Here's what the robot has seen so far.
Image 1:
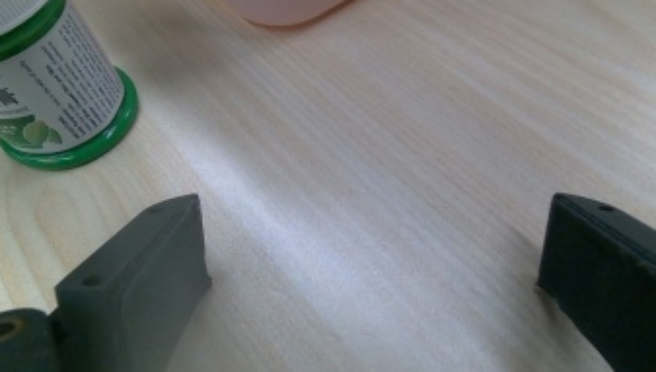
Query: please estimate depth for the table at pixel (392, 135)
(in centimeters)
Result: 12.1
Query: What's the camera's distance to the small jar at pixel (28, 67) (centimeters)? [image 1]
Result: 9.2
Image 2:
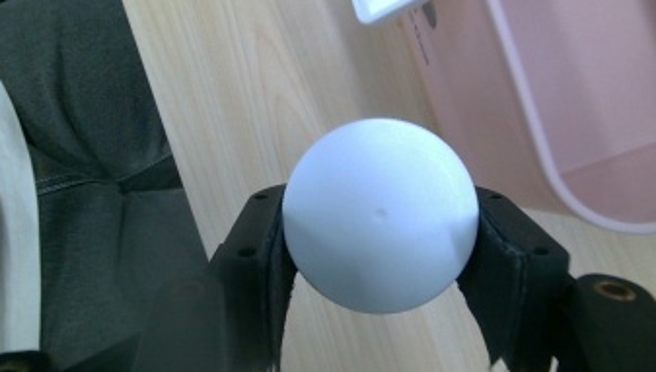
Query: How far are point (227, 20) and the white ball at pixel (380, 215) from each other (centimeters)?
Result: 20.7
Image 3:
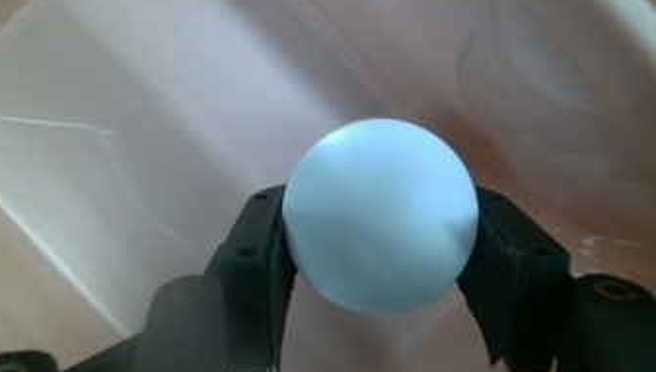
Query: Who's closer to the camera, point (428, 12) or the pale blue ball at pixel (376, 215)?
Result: pale blue ball at pixel (376, 215)
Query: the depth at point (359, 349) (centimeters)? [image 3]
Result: 17.5
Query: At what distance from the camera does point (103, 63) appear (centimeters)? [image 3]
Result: 17.1
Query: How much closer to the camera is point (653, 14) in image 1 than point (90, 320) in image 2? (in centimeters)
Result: 16.4
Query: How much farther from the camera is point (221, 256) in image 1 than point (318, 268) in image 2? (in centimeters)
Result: 2.3
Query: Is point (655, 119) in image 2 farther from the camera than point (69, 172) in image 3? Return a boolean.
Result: true
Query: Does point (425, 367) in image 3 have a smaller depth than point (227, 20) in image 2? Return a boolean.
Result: true
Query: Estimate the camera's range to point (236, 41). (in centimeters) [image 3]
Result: 16.7
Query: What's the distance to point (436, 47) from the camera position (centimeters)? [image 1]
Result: 13.7
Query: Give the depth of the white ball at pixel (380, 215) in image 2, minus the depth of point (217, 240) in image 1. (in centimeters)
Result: -2.6
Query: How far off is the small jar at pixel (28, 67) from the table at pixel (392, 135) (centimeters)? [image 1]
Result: 8.9
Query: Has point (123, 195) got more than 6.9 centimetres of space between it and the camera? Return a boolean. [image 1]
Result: true
